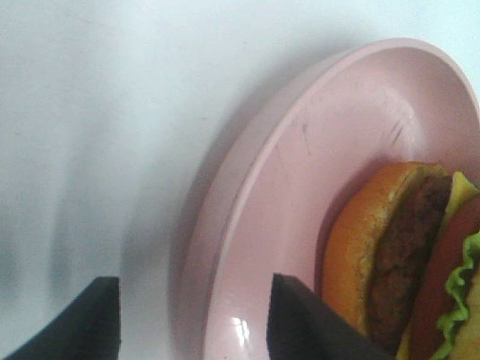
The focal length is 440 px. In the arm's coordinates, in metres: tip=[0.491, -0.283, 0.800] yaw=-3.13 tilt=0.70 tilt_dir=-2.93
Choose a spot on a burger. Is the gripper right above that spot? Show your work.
Burger: pixel (408, 263)
Going straight down, the gripper lands at: (126, 269)
Offset right in the image ≈ 0.100 m
Offset up in the image ≈ -0.008 m
Image right, in the arm's axes = (cos(yaw), sin(yaw)) = (cos(-3.13), sin(-3.13)) = (-1.000, -0.012)
Image up, in the arm's axes = (-sin(yaw), cos(yaw)) = (0.012, -1.000)
Move = offset right × image right + offset up × image up = 0.100 × (-1.000, -0.012) + (-0.008) × (0.012, -1.000) = (-0.100, 0.007) m
Goal = tip + move = (0.491, -0.283) + (-0.100, 0.007) = (0.391, -0.276) m
Distance to move = √((-0.100)² + 0.007²) = 0.100 m
Lined up (within 0.02 m)? 0.100 ≥ 0.02, so no
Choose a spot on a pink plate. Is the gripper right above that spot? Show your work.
Pink plate: pixel (283, 201)
Going straight down, the gripper lands at: (126, 269)
Offset right in the image ≈ 0.077 m
Offset up in the image ≈ 0.011 m
Image right, in the arm's axes = (cos(yaw), sin(yaw)) = (cos(-3.13), sin(-3.13)) = (-1.000, -0.012)
Image up, in the arm's axes = (-sin(yaw), cos(yaw)) = (0.012, -1.000)
Move = offset right × image right + offset up × image up = 0.077 × (-1.000, -0.012) + 0.011 × (0.012, -1.000) = (-0.077, -0.012) m
Goal = tip + move = (0.491, -0.283) + (-0.077, -0.012) = (0.414, -0.295) m
Distance to move = √((-0.077)² + (-0.012)²) = 0.078 m
Lined up (within 0.02 m)? 0.078 ≥ 0.02, so no
